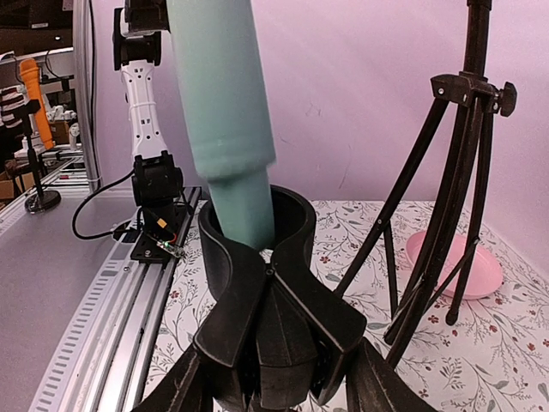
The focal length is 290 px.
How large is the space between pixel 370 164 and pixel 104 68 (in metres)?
0.733

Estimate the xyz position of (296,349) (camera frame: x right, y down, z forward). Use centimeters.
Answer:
(0.6, 3.8, 7.1)

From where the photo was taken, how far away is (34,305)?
1.059 feet

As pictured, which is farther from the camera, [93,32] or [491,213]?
[491,213]

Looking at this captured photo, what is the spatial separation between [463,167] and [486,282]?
13.98 inches

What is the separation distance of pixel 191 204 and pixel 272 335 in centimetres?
60.9

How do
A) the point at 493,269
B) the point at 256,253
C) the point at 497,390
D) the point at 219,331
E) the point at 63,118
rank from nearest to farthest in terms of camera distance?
the point at 219,331, the point at 256,253, the point at 497,390, the point at 493,269, the point at 63,118

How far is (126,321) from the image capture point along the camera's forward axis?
1.117 feet

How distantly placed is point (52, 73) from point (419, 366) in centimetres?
106.9

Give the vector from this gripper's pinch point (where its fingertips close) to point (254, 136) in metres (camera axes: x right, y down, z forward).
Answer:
(-0.009, -0.075, 0.005)

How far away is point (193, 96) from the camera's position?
92 millimetres

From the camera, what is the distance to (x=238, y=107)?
0.093m

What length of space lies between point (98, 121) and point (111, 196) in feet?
0.652

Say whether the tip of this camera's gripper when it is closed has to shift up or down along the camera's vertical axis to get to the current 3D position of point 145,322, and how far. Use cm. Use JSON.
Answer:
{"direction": "down", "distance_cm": 10.6}

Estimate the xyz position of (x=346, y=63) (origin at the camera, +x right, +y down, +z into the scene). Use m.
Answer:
(0.168, -0.334, 0.628)

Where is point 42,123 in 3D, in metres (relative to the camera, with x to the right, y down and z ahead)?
(-0.578, -0.201, 0.545)

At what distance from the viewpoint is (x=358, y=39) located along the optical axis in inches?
23.65

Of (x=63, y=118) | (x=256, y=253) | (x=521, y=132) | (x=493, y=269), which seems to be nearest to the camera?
(x=256, y=253)

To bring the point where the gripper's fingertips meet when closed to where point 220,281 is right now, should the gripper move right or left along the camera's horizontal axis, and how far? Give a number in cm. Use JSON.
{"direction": "left", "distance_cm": 2.3}

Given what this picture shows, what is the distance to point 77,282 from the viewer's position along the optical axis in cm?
38.3

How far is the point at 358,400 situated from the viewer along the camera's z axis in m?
0.073

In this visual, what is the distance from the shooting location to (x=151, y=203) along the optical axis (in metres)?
0.480

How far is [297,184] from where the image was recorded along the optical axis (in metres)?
0.761

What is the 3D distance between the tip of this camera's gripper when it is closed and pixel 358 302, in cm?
33.8

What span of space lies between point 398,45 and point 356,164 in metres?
0.333

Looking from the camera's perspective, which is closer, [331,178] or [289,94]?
[289,94]
